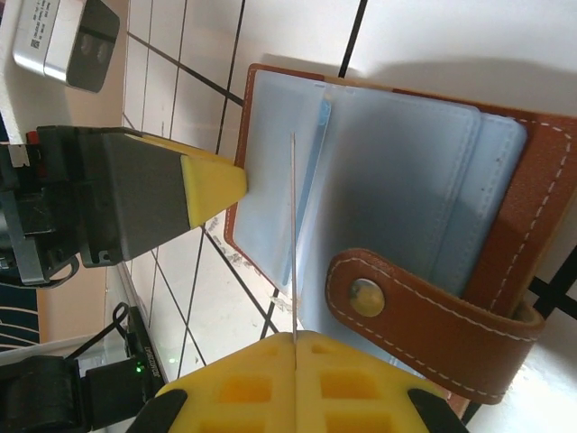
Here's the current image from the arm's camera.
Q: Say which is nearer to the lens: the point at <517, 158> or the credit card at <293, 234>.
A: the point at <517, 158>
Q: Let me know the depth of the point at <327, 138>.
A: 13.3 centimeters
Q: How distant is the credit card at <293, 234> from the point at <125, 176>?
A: 8.1 centimeters
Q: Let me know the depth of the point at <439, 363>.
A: 8.0 centimeters
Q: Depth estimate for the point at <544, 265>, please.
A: 8.8 centimeters
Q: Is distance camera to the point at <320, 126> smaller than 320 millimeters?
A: yes
